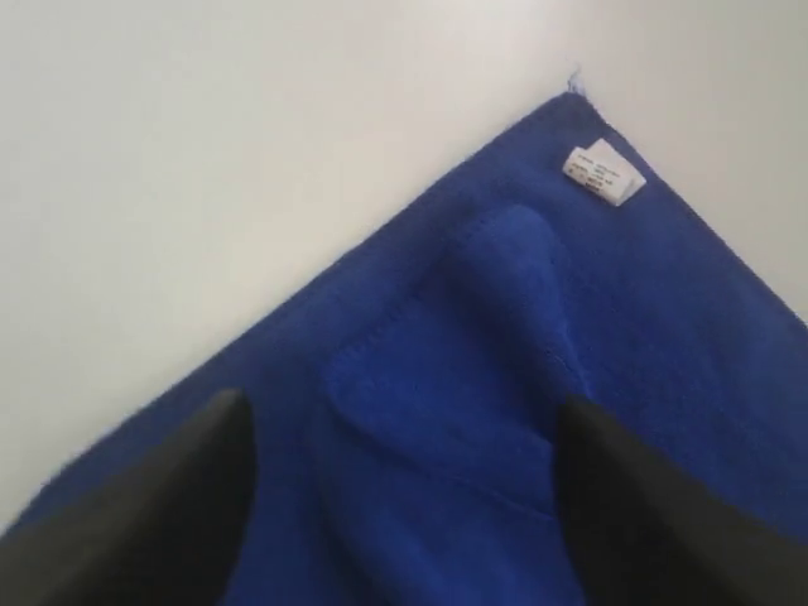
Q: Which side of centre would the white tag at pixel (607,179) appear on in a copy of this photo wrongly mirrored left-to-right once, right or left? Return JSON.
A: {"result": "left"}
Q: Scanning sideways across the image, starting from which edge, left or right, would the white tag at pixel (607,179) turn up sooner? Return JSON.
A: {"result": "right"}
